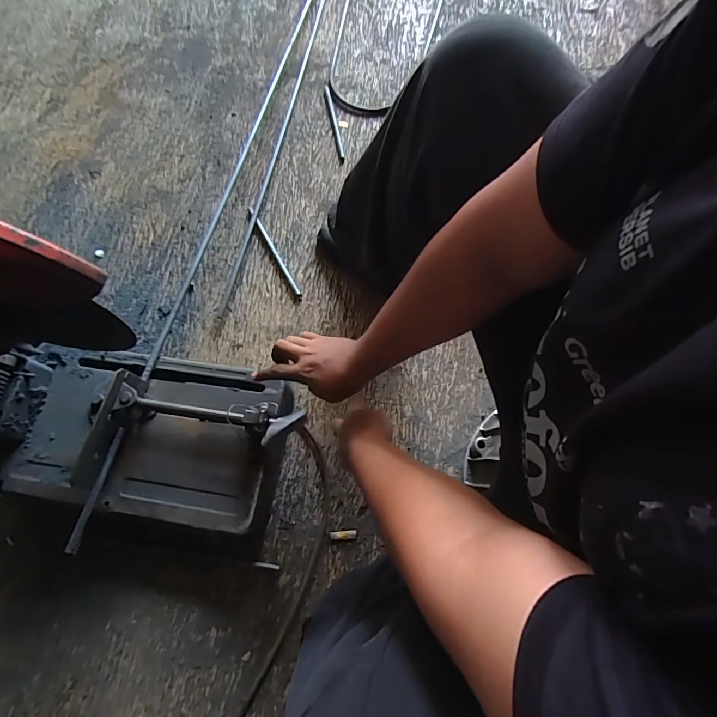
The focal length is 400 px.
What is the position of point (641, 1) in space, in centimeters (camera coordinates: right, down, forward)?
(78.7, -99.5, 109.7)

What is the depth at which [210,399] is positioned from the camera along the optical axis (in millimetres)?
651

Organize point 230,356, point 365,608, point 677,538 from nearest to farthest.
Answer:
point 677,538
point 365,608
point 230,356

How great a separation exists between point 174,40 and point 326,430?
1.177 meters

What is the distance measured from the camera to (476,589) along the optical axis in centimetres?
22.6

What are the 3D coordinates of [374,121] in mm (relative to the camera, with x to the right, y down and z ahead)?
(36, -574, 950)

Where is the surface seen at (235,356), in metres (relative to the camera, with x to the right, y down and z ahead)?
(-0.235, -0.005, 0.750)

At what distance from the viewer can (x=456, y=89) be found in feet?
1.184

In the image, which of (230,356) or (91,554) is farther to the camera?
(230,356)

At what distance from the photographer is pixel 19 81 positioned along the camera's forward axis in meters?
1.040

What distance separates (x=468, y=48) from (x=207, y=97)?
2.925 feet

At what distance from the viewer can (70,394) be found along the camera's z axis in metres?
0.652

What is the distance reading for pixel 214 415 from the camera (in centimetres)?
60.6

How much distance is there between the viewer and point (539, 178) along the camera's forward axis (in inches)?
10.07

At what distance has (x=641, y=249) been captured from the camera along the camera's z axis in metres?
0.177

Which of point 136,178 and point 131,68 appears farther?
point 131,68

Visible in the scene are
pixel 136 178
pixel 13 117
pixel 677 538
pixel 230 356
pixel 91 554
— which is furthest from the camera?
pixel 13 117

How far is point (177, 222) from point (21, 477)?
0.555 m

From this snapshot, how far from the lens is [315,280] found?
0.806 m

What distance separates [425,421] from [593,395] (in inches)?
19.23

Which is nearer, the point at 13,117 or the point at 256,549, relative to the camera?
the point at 256,549

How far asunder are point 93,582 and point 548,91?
837 mm

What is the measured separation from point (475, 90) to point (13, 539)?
840 millimetres
